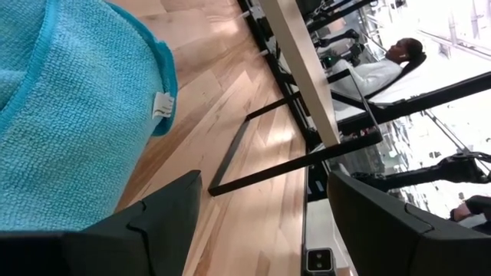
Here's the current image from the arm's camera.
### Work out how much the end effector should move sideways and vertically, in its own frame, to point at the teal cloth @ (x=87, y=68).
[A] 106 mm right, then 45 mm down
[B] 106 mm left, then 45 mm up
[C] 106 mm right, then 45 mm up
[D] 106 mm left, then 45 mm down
B

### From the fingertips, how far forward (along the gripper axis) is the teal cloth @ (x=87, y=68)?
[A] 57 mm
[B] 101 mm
A

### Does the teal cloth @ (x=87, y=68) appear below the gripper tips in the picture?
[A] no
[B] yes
A

